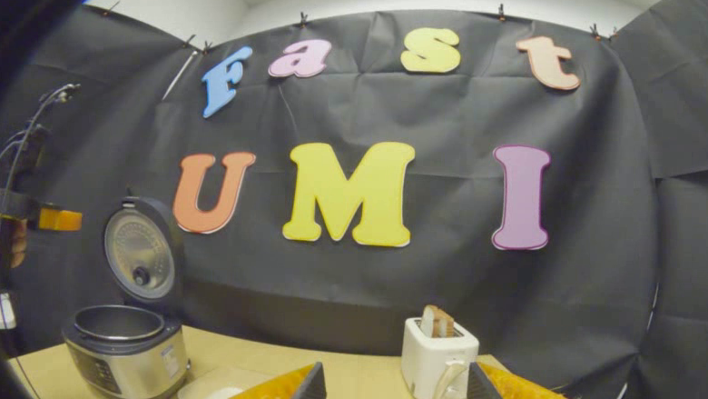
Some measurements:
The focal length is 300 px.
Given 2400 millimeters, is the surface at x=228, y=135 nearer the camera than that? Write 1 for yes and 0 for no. 1
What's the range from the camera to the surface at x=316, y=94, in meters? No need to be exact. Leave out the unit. 0.90
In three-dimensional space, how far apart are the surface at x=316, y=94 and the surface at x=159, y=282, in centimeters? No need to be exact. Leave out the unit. 74
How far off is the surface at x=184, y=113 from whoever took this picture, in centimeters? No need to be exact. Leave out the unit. 107
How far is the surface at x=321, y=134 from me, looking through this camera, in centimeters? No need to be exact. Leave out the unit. 86
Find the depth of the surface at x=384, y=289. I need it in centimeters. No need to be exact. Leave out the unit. 70
